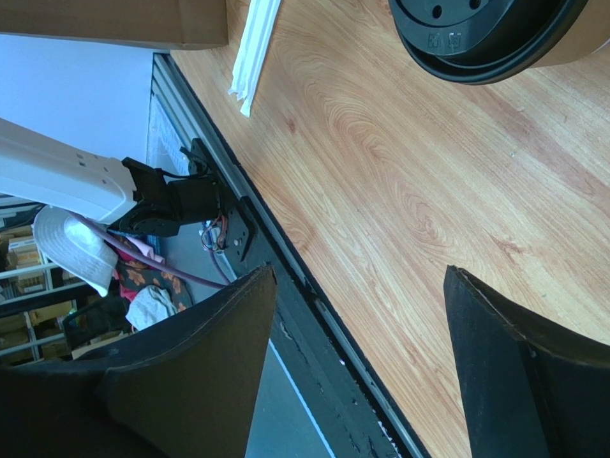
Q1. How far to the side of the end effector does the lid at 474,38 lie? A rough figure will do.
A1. Right by 4 centimetres.

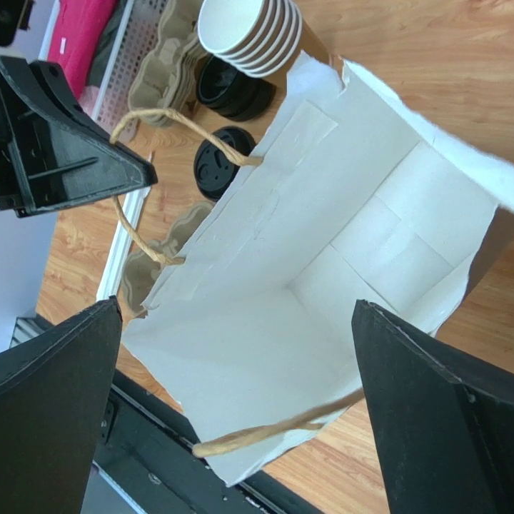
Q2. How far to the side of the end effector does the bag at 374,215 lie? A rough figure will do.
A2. Right by 14 centimetres.

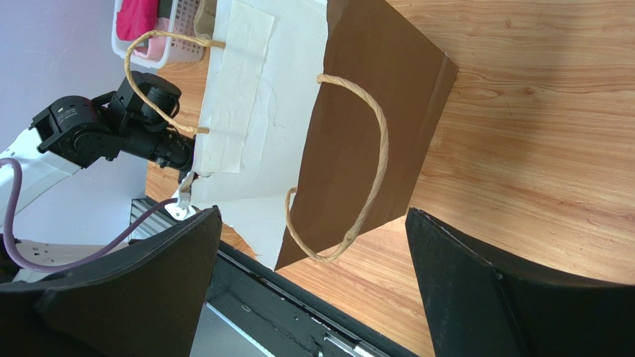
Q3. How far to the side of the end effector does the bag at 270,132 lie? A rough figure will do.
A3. Left by 5 centimetres.

